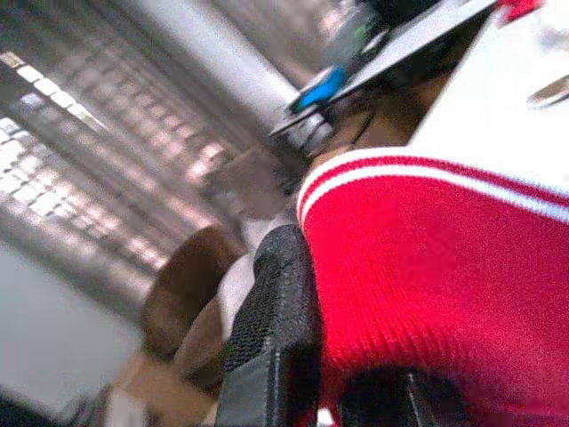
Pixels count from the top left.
From the camera, the spot at (x=427, y=131) is more distant than the spot at (x=392, y=200) by 26.6 in.
From the camera, the spot at (x=523, y=100) is more distant than the spot at (x=449, y=264) by 19.7 in.
The actual distance between the spot at (x=256, y=292) and the spot at (x=449, y=264) is close to 1.4 in.
In this image, the depth of the red knit at pixel (x=444, y=259) is roughly 2.6 in.
